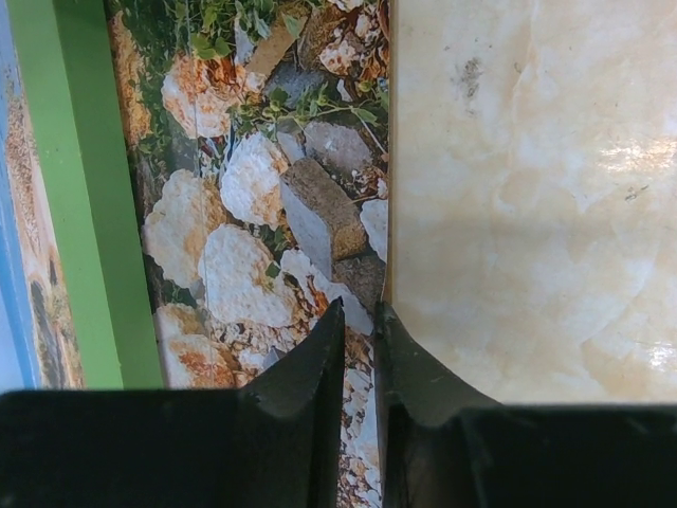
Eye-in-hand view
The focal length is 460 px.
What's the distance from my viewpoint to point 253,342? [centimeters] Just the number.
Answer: 18.1
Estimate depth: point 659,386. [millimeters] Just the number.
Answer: 134
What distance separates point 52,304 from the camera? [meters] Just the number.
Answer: 0.220
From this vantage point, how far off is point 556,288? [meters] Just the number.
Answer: 0.138
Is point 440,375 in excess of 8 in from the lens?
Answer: No
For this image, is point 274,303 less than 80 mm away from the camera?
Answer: No
